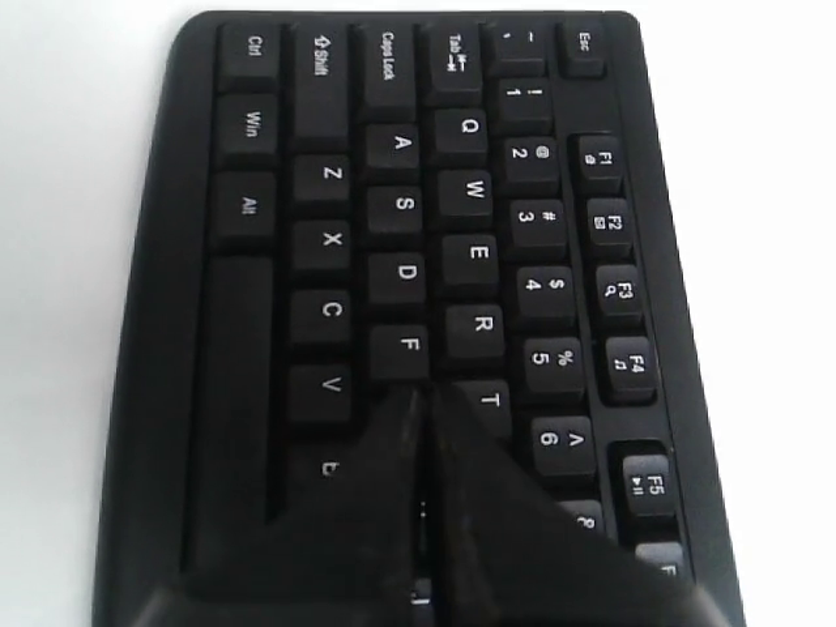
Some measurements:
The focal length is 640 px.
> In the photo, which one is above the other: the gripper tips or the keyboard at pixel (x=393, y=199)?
In the photo, the keyboard at pixel (x=393, y=199) is above the gripper tips.
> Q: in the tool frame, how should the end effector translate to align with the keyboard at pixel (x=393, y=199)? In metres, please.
The move is 0.007 m left and 0.036 m up.
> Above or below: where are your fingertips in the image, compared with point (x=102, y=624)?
The fingertips appear above point (x=102, y=624) in the image.
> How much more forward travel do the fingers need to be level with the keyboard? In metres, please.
The keyboard is 0.066 m ahead.
